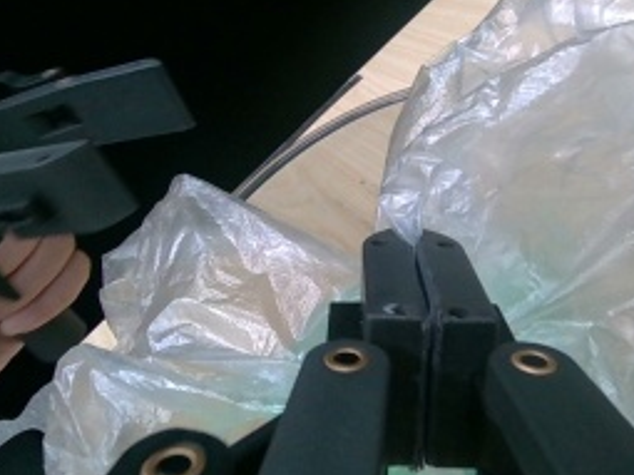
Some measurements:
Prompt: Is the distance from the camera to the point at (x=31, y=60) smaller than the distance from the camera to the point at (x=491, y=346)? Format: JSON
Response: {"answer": false}

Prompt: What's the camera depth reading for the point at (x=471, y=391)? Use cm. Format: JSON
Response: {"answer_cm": 8.0}

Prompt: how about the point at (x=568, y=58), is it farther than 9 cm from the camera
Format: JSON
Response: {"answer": true}

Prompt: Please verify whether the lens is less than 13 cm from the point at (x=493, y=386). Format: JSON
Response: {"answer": true}

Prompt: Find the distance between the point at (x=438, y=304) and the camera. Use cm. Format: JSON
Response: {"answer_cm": 8.2}

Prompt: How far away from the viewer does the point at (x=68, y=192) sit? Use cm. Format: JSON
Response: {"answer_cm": 14.5}

